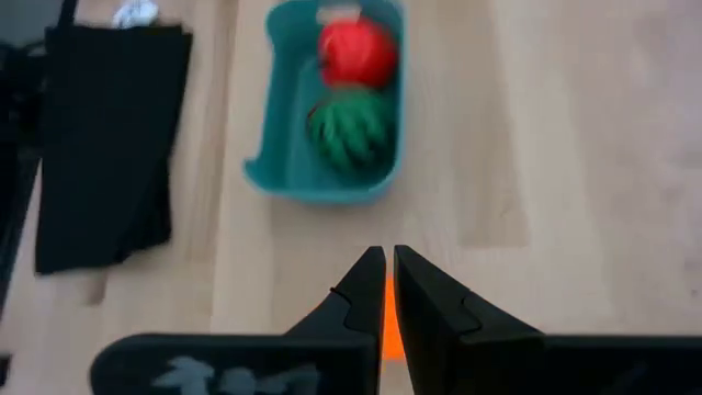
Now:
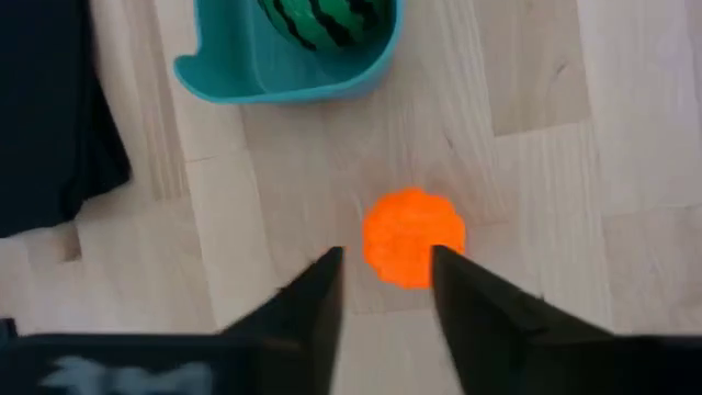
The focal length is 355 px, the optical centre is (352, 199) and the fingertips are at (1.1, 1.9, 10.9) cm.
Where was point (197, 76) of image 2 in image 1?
[255, 173]
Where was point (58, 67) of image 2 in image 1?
[145, 150]
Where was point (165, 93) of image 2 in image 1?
[217, 181]
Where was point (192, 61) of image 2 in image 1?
[253, 163]
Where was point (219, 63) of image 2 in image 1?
[269, 166]
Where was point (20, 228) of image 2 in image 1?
[65, 267]
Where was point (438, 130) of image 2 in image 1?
[419, 237]
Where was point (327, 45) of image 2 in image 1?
[346, 167]
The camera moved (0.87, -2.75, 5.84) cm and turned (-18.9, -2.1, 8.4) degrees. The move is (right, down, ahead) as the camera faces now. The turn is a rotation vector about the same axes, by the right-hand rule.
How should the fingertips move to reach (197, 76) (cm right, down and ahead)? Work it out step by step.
Same point in image 1: (255, 173)
Lens distortion: small
Without the rotation = (255, 173) rotated by (18.9, 2.1, -8.4) degrees = (250, 64)
Shift in x = 250 − 197 = 53 px
Pixels from centre = 250 − 352 = -102 px
Depth = (focal length × move right − pixels from centre × move ahead) / shift = (355 × 0.87 − (-102) × 5.84) / 53 = (308.85 − (-595.68)) / 53 = 904.53 / 53 = 17.1 cm
Right of the camera = (x − centre x) × depth / focal length = (197 − 352) × 17.1 / 355 = -7.5 cm
Down from the camera = (y − centre y) × depth / focal length = (76 − 199) × 17.1 / 355 = -5.9 cm
Offset = (right, down, depth) − fingertips = (-7.5, -5.9, 17.1) − (1.1, 1.9, 10.9) = (-8.6, -7.8, 6.2) cm
Between the fingers? no
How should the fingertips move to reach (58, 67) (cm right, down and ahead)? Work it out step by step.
Same point in image 1: (145, 150)
Lens distortion: small
Without the rotation = (145, 150) rotated by (18.9, 2.1, -8.4) degrees = (130, 57)
Shift in x = 130 − 58 = 72 px
Pixels from centre = 130 − 352 = -222 px
Depth = (focal length × move right − pixels from centre × move ahead) / shift = (355 × 0.87 − (-222) × 5.84) / 72 = (308.85 − (-1296.48)) / 72 = 1605.33 / 72 = 22.3 cm
Right of the camera ≈ -18.7 cm
Down from the camera ≈ -8.4 cm
Offset = (right, down, depth) − fingertips = (-18.7, -8.4, 22.3) − (1.1, 1.9, 10.9) = (-19.8, -10.3, 11.4) cm
Between the fingers? no
